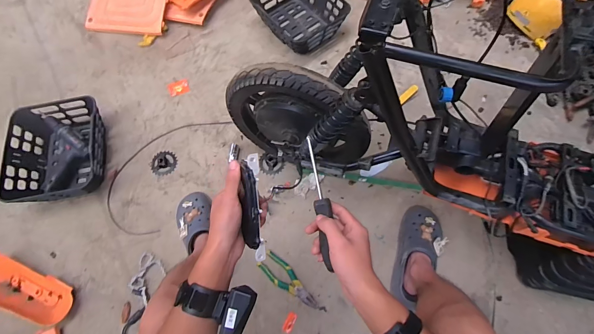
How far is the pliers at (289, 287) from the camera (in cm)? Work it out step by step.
Edges: (266, 251), (323, 308)
Actual size parallel to the image plane ≈ 22.4 cm
Size in pixels = √((323 - 266)² + (308 - 251)²) = 81 px
Focal length ≈ 310 px
Depth = focal length · actual size / size in pixels = 310 · 22.4 / 81 = 85.7 cm
